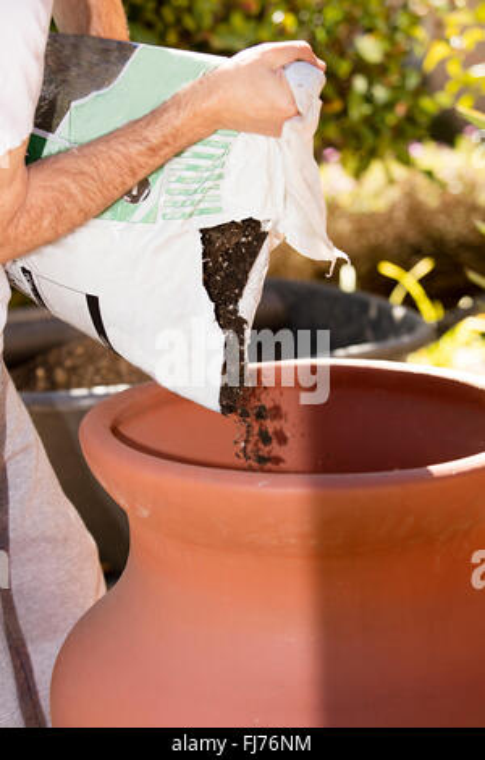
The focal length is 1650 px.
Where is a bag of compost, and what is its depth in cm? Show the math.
Pixel: (172, 215)
Endpoints: (146, 47), (201, 403)
Size in pixels = √((201 − 146)² + (403 − 47)²) = 360 px
Actual size ≈ 34.0 cm
Distance from the camera = focal length × actual size ÷ size in pixels = 1650 × 34.0 ÷ 360 = 155.8 cm
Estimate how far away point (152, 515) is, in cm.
144.2
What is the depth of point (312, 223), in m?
1.540
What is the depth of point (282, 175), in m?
1.521
